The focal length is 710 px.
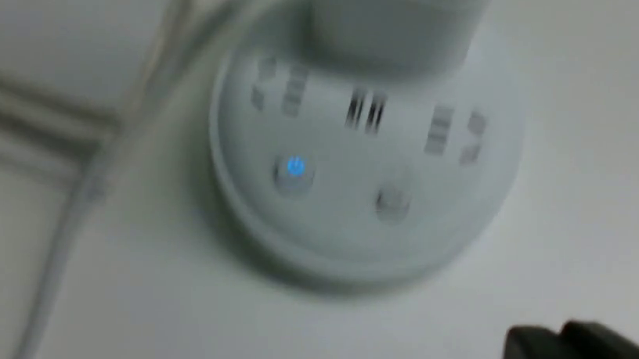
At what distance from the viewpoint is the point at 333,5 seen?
289 mm

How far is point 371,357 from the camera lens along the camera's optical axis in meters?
0.314

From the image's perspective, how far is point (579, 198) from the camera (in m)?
0.346

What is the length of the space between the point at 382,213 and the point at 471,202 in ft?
0.127

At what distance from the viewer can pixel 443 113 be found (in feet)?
1.043

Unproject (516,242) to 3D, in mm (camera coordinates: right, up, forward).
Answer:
(92, -29, 338)

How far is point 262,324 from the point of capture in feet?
1.036

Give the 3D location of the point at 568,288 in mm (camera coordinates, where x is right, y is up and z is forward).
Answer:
(113, -50, 331)

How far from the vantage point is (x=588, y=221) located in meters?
0.343

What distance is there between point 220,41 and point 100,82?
0.230 ft

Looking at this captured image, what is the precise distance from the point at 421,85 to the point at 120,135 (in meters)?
0.137

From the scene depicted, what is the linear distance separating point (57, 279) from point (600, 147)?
265 millimetres

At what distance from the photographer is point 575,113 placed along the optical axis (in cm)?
36.0

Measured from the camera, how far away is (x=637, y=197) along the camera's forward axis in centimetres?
34.7

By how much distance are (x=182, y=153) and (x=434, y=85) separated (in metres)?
0.123

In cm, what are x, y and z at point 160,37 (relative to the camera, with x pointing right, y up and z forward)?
(-7.4, 6.7, 32.9)

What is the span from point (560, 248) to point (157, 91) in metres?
0.204

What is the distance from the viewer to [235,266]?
32.4 centimetres
